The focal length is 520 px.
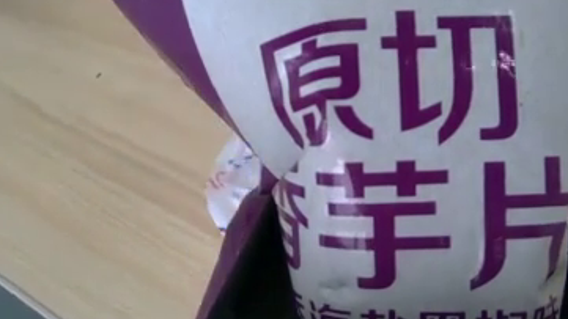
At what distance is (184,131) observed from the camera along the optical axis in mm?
435

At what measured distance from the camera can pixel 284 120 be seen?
0.217 feet

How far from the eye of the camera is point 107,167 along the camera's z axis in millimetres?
429

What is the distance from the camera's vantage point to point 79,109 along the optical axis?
48.1cm

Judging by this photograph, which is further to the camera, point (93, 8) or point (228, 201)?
point (93, 8)

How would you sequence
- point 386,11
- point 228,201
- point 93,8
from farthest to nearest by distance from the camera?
point 93,8
point 228,201
point 386,11

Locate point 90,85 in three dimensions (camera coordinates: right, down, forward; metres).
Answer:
(-0.171, -0.066, 0.498)

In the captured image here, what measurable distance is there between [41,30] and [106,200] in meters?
0.251

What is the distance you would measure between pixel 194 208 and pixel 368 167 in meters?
0.331

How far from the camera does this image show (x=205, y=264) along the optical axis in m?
0.353

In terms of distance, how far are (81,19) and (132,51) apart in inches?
3.53

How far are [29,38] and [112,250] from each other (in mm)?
293

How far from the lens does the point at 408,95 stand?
0.061 metres

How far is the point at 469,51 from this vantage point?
5.8cm

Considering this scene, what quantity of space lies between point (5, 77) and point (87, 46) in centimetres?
7.8

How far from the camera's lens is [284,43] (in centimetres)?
6.4

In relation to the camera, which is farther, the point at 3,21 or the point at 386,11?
the point at 3,21

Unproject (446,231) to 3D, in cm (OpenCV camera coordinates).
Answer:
(2.1, 0.9, 6.3)

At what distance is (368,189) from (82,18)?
566 millimetres

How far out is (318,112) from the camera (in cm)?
6.4

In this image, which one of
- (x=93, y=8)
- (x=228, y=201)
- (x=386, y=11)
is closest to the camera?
(x=386, y=11)

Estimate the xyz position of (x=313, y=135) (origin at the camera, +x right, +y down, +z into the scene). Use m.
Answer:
(0.004, -0.003, 0.065)
